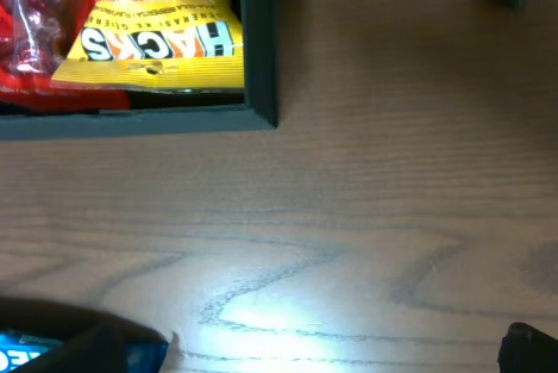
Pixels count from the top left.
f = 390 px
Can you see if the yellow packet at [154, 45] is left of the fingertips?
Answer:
Yes.
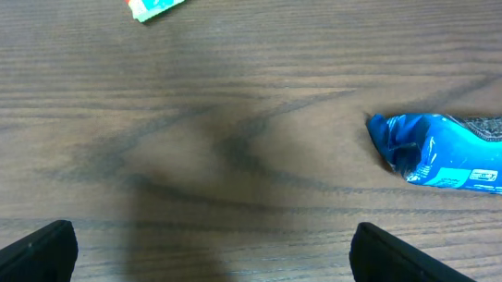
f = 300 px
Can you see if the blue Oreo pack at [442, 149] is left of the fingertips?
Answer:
No.
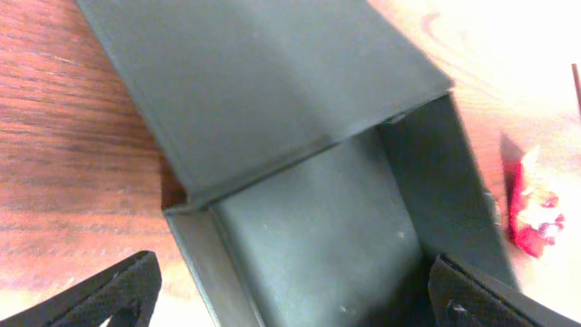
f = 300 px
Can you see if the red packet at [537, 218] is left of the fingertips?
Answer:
No.
